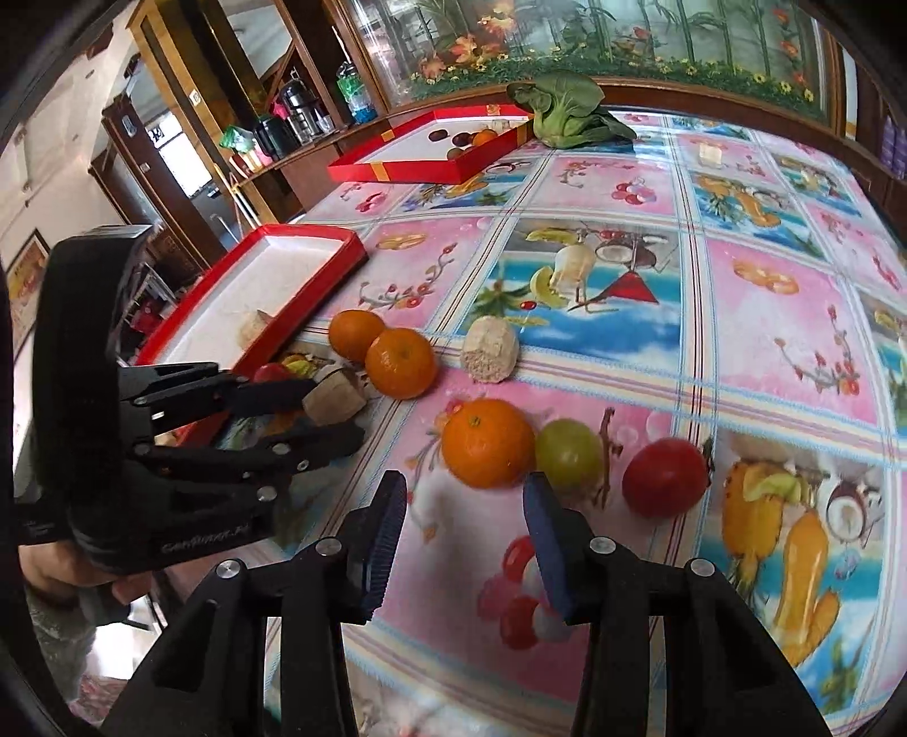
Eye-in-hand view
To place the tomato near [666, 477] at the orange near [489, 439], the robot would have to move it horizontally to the left in the image.
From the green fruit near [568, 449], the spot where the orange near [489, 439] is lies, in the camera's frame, 3 cm left, 0 cm up and 0 cm forward.
